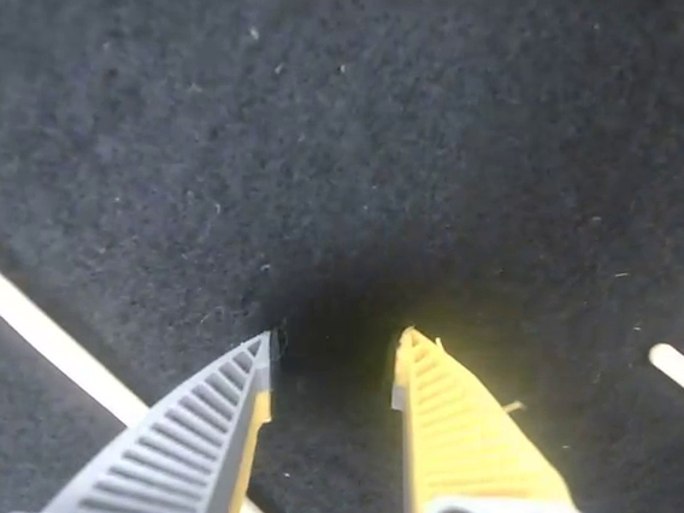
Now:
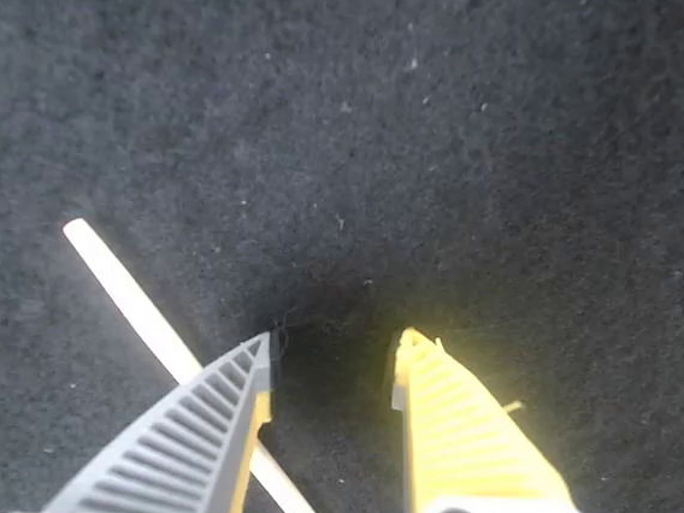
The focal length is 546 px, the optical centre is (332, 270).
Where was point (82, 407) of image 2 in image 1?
[5, 426]
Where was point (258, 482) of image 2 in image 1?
hidden
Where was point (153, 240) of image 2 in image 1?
[37, 252]
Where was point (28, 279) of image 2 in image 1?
out of view
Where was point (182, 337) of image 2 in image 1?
[88, 347]
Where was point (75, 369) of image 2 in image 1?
out of view
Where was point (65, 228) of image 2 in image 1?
out of view
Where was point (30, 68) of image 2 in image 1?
out of view
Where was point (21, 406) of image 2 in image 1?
out of view
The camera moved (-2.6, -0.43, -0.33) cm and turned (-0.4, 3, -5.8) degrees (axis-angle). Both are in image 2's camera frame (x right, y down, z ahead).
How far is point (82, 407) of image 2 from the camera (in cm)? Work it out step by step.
In image 1: (5, 426)
Lens distortion: small
With the camera's turn undone = (5, 426) rotated by (0.4, -3, 5.8) degrees = (-49, 391)
Parallax in x = -49 − 82 = -131 px
Pixels from centre = -49 − 332 = -381 px
Depth = (focal length × move right − pixels from centre × move ahead) ÷ parallax = (546 × (-2.6) − (-381) × (-0.33)) ÷ (-131) = (-1419.6 − 125.73) ÷ (-131) = -1545.33 ÷ (-131) = 11.8 cm
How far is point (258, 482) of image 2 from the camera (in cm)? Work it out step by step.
In image 1: hidden, so can't triangulate
Depth ≈ 13.1 cm
